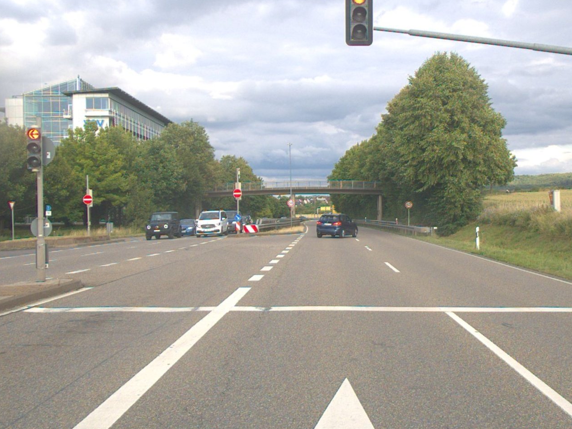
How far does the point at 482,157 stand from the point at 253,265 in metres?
35.4

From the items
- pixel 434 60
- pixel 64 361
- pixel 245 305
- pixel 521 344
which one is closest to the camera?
pixel 64 361

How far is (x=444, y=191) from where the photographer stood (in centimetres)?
5371

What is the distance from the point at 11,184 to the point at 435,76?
3656cm

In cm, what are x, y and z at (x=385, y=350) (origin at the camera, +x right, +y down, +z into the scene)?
(111, 145, 809)

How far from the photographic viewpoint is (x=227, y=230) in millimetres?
58035

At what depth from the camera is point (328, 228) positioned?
47.4 m

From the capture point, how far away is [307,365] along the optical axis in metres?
7.37

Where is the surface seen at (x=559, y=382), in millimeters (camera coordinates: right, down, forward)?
(2514, 1477, 6544)

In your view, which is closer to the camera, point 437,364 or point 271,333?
point 437,364

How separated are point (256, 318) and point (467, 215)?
45154 mm

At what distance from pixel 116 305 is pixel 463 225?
43925 millimetres

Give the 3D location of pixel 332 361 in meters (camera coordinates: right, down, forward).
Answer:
(0.48, 1.45, 7.55)

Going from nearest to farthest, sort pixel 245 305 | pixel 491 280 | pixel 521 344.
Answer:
1. pixel 521 344
2. pixel 245 305
3. pixel 491 280

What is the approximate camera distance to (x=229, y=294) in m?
14.1

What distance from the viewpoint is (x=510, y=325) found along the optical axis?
9956 millimetres

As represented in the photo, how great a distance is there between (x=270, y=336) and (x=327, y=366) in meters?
2.05

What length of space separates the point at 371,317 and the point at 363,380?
13.4 ft

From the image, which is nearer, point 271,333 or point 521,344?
point 521,344

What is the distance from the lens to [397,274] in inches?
733

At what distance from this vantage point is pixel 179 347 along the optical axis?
8.48 meters

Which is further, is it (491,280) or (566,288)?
(491,280)

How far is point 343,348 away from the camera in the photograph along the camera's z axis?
8.22m
